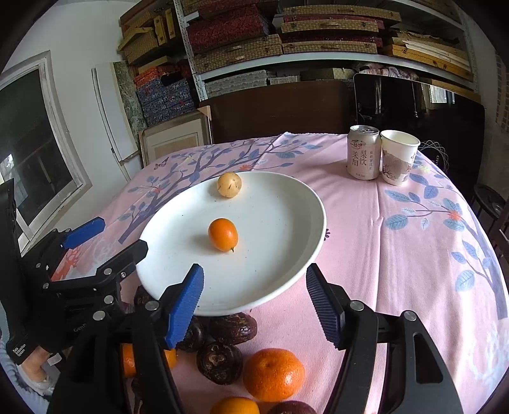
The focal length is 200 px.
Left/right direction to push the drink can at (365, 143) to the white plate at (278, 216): left.
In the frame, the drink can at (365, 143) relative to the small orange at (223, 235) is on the right.
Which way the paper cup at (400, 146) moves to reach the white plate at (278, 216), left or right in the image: left.
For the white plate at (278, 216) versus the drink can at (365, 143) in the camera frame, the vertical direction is down.
